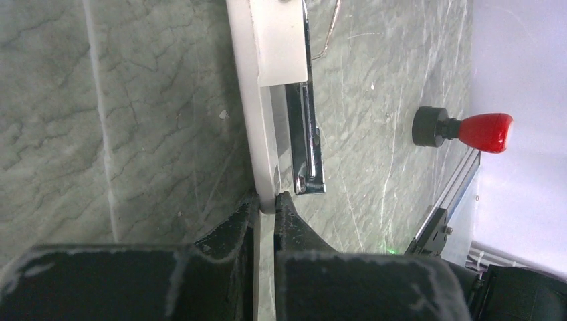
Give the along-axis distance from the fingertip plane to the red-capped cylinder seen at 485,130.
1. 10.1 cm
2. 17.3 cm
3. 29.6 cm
1. 10.1 cm
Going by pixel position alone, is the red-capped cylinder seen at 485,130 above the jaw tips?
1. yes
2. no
1. yes
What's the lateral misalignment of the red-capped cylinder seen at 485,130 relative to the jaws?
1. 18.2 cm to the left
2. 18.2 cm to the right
2. 18.2 cm to the right
